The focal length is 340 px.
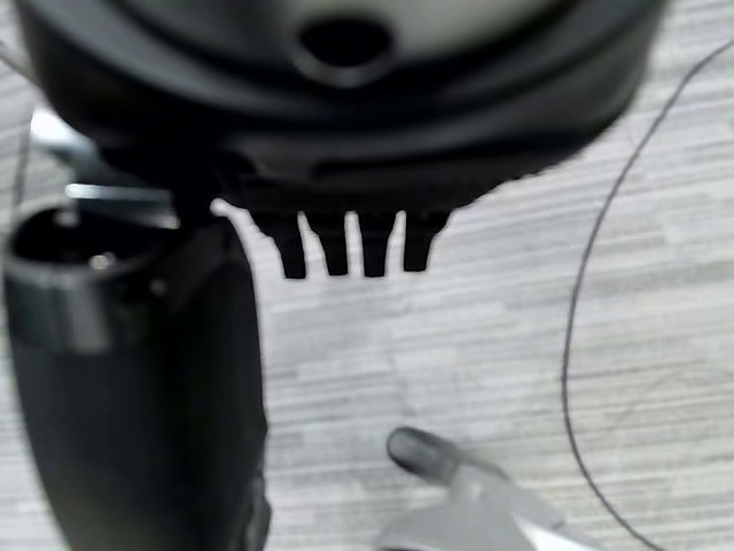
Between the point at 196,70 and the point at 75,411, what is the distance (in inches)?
2.11

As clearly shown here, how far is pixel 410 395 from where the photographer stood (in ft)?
1.99

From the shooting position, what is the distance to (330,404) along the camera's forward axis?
625mm

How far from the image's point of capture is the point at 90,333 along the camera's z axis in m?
0.05

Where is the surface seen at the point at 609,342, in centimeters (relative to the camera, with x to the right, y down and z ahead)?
(40.3, 9.2, 57.3)

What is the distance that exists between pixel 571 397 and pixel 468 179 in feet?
2.07

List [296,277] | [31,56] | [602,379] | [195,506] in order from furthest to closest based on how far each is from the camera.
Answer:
[602,379], [296,277], [195,506], [31,56]

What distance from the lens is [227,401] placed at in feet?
0.23

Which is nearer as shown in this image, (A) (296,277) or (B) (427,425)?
(A) (296,277)

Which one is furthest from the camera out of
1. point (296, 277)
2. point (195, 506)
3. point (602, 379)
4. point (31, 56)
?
point (602, 379)

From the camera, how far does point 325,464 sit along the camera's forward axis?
61.5 cm

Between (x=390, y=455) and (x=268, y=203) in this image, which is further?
(x=390, y=455)

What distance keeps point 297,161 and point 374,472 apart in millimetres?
642

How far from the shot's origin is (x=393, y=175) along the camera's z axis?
0.203ft

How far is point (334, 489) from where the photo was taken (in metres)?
0.61

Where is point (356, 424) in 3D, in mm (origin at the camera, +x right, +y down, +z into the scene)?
(-17, 243, 614)

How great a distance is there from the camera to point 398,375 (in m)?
0.61

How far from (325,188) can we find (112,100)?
34 millimetres

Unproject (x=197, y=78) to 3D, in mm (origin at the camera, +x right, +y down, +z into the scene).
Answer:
(-22, -27, 46)

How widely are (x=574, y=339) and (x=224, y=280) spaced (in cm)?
64.4

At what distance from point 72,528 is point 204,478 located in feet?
0.08

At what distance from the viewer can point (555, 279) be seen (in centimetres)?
59.9

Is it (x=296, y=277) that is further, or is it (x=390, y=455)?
(x=390, y=455)
